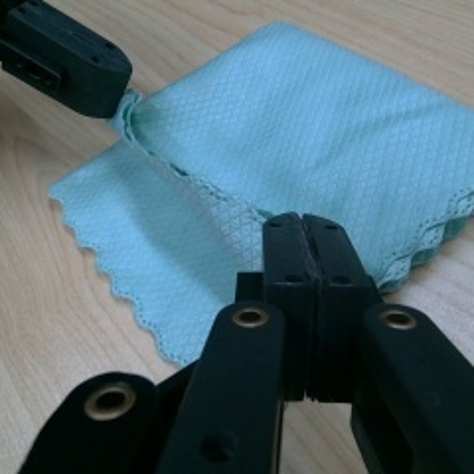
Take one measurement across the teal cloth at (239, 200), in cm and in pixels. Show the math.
Actual size: about 13.5 cm
Opposite edges: (98, 267), (450, 101)
Size in the image = sqrt((450 - 98)^2 + (267 - 101)^2) = 389 px
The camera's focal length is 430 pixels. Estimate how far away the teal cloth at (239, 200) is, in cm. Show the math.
Depth = focal length * actual size / size in the image = 430 * 13.5 / 389 = 14.9 cm
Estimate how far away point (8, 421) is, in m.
0.128
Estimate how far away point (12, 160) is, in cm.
19.3
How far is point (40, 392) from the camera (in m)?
0.131
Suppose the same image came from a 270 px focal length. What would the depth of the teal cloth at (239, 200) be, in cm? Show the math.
Depth = focal length * actual size / size in the image = 270 * 13.5 / 389 = 9.4 cm
